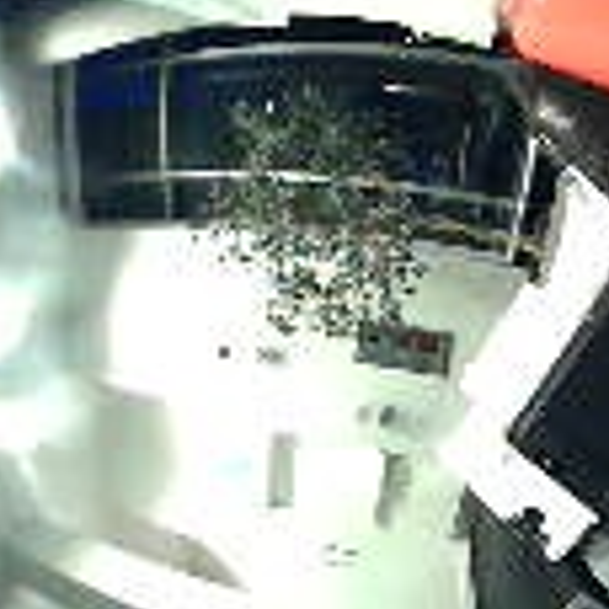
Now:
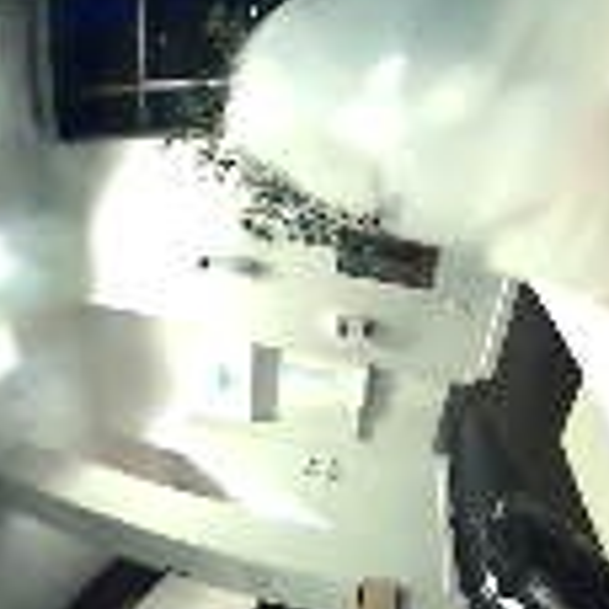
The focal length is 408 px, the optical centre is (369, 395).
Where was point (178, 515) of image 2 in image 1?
[190, 600]
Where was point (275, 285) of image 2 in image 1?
[294, 374]
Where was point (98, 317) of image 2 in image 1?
[114, 401]
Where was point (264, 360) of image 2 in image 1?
[282, 447]
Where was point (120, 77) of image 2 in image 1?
[143, 166]
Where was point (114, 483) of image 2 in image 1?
[125, 565]
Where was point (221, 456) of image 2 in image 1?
[235, 544]
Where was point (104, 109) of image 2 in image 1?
[127, 197]
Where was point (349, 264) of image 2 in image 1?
[367, 354]
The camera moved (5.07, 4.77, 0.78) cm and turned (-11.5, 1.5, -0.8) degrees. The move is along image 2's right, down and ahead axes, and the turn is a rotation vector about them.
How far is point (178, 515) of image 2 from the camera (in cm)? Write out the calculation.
Match in image 1: (190, 600)
Lens distortion: too large to triangulate
Depth by eye ≈ 324.5 cm
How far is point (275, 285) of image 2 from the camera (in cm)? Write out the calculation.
Match in image 1: (294, 374)
Lens distortion: small
Corrected for the turn = (294, 374) rotated by (11.5, -1.5, 0.8) degrees = (281, 288)
Shift in x = 281 − 275 = 6 px, too small to triangulate
Depth by eye ≈ 318.8 cm
